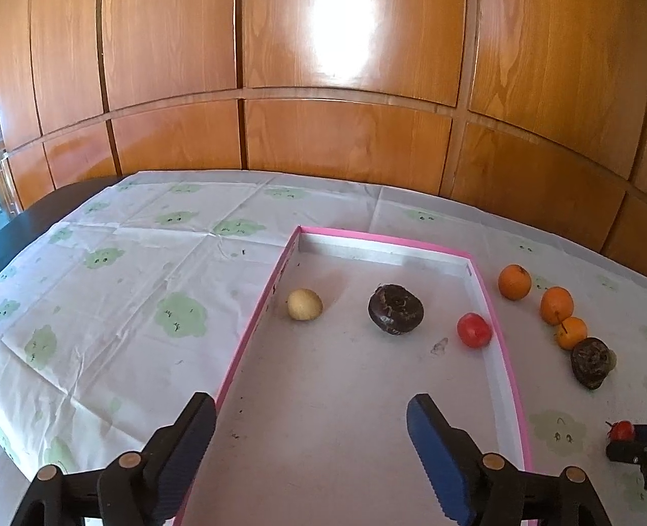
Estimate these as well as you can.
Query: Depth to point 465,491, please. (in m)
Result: 0.056 m.
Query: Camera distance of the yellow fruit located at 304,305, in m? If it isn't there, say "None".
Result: 0.245 m.
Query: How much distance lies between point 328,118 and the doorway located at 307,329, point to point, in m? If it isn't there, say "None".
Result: None
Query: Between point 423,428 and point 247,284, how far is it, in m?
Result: 0.235 m.
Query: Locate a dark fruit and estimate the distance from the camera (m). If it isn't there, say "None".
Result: 395,308, 0.237 m
